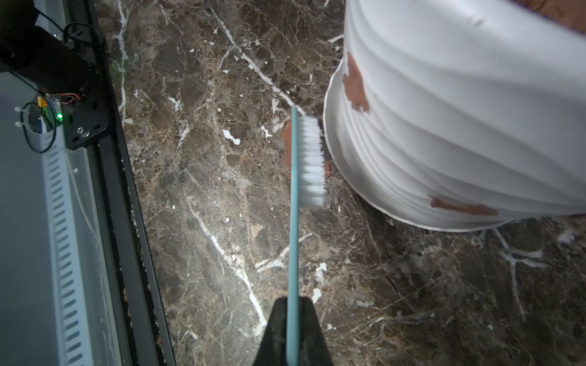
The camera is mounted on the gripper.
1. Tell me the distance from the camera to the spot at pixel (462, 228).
Roughly 7.2in from the viewpoint.
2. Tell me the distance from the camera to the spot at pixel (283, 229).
Roughly 8.7in from the viewpoint.
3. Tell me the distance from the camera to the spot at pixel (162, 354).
Roughly 8.5in from the viewpoint.
